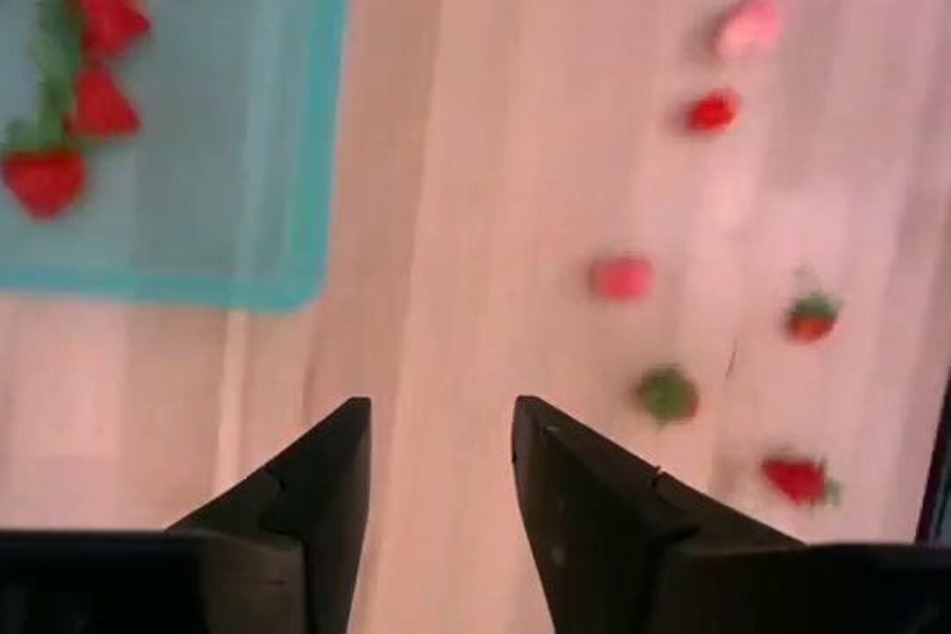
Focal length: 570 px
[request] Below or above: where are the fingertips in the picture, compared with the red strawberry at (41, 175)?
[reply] below
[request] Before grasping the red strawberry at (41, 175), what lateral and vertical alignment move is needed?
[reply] 158 mm to the left and 33 mm up
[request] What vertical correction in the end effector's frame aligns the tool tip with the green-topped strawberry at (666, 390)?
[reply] 105 mm down
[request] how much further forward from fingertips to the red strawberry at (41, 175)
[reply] 147 mm
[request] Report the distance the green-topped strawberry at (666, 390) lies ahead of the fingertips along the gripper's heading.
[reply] 222 mm
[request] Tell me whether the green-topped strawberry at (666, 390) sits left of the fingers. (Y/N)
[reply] N
